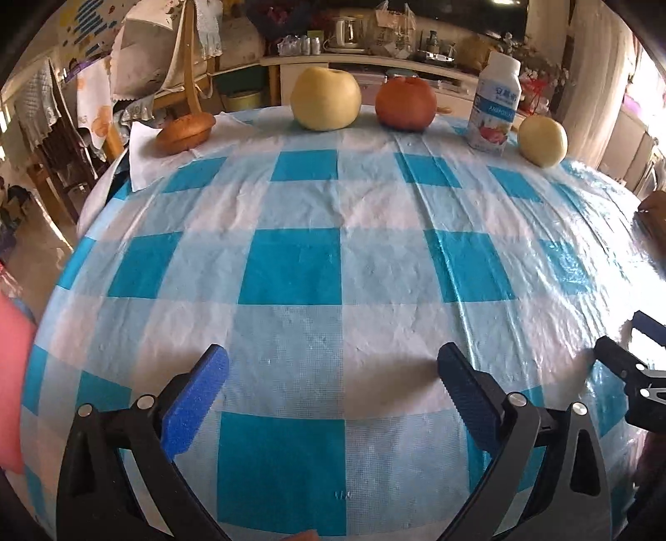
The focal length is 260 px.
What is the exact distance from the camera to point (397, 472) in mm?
83

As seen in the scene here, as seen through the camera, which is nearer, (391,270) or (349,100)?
(391,270)

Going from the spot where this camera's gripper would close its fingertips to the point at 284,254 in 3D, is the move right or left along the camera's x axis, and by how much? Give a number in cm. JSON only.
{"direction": "left", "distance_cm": 3.0}

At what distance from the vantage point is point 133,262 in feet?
0.482

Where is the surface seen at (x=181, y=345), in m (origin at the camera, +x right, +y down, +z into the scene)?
(-0.082, 0.037, 0.115)

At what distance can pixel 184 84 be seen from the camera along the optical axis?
79.3 centimetres

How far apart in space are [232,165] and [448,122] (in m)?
0.311

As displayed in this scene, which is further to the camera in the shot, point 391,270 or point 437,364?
point 391,270

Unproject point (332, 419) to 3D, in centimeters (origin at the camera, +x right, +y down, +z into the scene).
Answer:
(-0.1, 6.2, 9.9)

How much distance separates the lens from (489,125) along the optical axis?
8.99 inches

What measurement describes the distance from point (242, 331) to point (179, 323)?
1.56 inches

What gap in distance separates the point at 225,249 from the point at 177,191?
106 mm

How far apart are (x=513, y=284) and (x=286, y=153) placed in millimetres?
226

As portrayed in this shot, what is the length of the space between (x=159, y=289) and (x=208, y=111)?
157.8 centimetres

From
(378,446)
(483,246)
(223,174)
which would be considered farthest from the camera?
(223,174)

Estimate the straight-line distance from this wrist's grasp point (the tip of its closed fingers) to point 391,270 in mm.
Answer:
52

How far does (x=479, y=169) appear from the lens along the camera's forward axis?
22.8cm

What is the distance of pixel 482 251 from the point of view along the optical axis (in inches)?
6.20

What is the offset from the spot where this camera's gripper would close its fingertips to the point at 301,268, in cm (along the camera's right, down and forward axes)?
(-1.9, -3.9, 1.6)

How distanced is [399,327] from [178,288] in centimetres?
13.0

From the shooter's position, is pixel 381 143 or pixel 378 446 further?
pixel 381 143

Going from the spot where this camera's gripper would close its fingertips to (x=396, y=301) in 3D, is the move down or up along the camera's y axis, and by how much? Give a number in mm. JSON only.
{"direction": "up", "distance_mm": 21}

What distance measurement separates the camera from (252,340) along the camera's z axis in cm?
12.0

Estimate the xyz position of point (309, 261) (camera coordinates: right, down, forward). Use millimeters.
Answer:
(-15, -8, 149)

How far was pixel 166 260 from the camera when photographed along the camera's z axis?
0.487 ft

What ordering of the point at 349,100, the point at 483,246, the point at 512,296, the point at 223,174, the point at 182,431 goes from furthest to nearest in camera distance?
1. the point at 349,100
2. the point at 223,174
3. the point at 483,246
4. the point at 512,296
5. the point at 182,431

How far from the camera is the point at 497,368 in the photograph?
109mm
